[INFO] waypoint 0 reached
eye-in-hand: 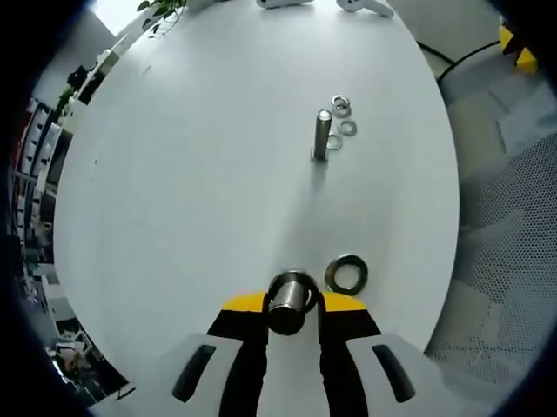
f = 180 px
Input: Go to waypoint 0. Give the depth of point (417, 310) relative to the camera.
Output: It's about 5.3 inches away.
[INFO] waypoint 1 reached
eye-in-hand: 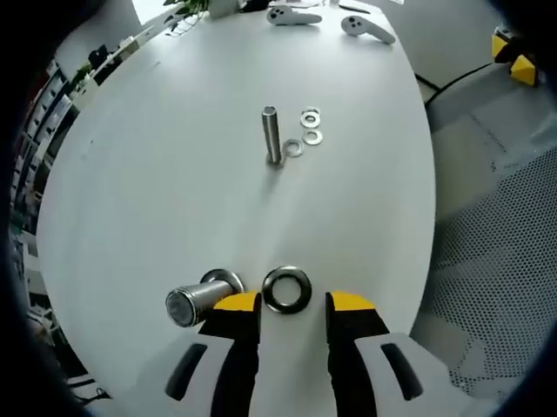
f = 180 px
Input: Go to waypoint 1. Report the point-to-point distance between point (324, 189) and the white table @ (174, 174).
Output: I'd say 6.0 inches.
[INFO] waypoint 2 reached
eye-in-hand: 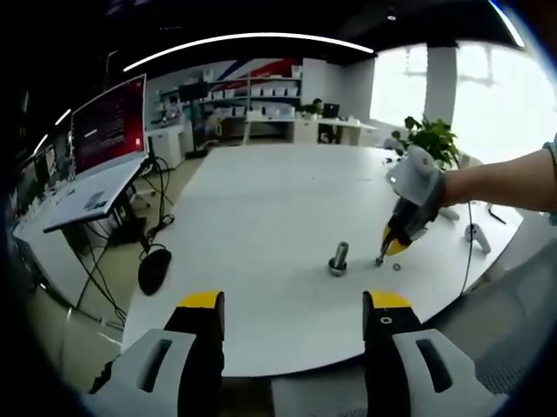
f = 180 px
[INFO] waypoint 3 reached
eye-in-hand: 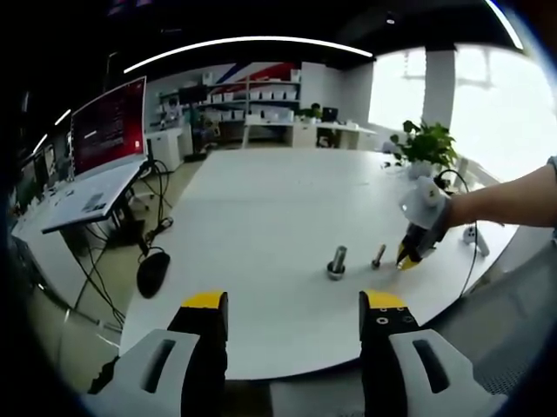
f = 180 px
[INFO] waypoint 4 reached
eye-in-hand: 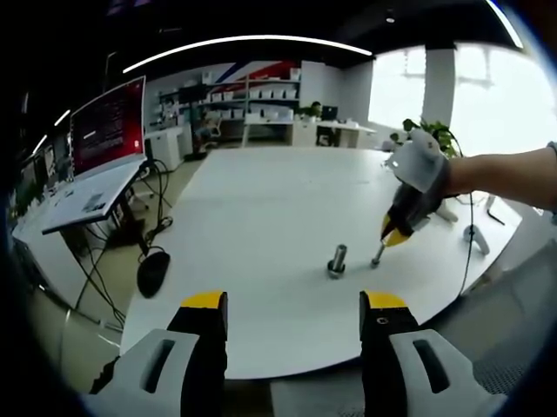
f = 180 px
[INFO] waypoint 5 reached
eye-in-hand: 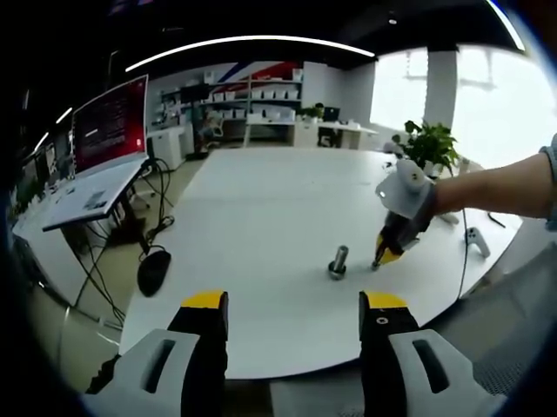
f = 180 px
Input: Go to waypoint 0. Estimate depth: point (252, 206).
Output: Approximately 6.4 inches.
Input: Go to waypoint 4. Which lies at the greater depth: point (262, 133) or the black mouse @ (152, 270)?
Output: Point (262, 133) is more distant.
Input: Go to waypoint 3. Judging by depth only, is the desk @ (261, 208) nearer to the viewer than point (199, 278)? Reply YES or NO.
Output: NO
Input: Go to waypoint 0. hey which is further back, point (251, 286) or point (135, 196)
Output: Looks like point (135, 196).
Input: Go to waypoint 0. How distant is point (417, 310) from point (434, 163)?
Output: Somewhere around 6.1 inches.
